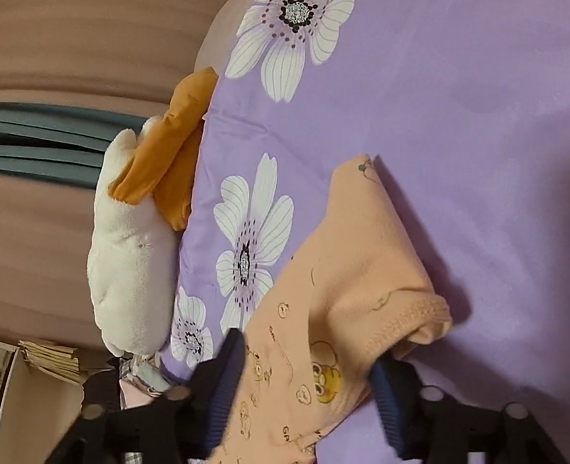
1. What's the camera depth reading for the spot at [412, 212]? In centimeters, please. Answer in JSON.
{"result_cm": 13.8}
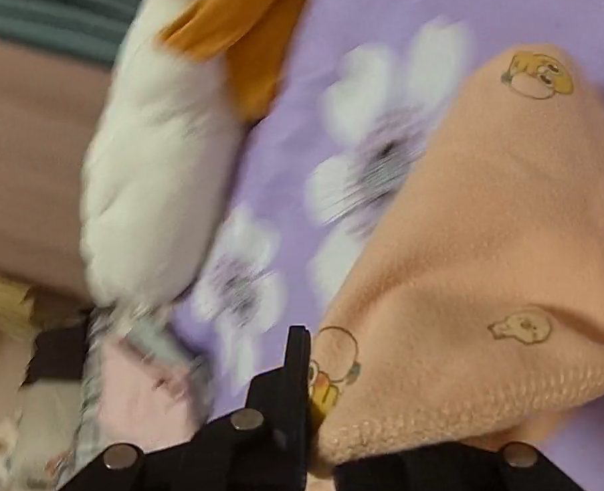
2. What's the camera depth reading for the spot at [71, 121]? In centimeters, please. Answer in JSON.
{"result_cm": 113.8}
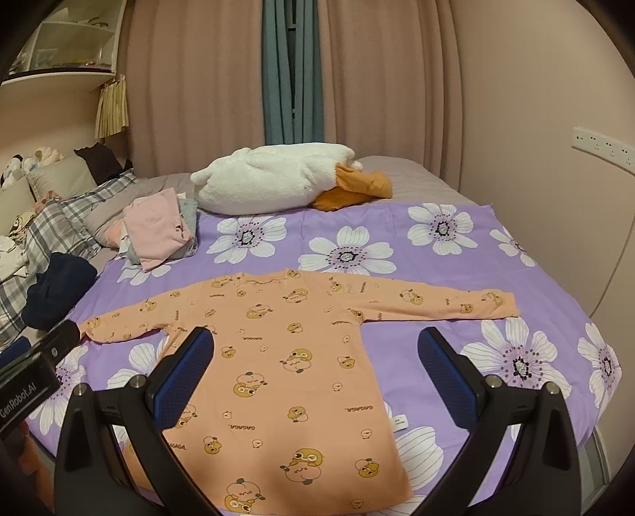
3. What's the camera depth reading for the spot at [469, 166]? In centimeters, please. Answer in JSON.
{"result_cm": 124.2}
